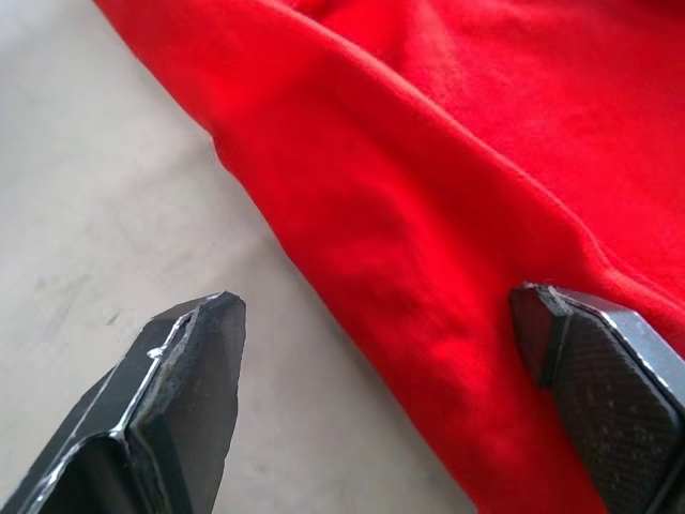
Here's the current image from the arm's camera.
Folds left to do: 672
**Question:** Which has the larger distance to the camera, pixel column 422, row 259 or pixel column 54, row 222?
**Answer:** Pixel column 54, row 222.

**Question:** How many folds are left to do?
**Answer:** There are 672 folds left to do.

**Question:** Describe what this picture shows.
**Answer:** A piece of red fabric lies on a pale surface, with two dark gripper fingers reaching in from the bottom of the view.

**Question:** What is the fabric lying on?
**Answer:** A pale, flat surface

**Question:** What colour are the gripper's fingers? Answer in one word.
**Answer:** Black

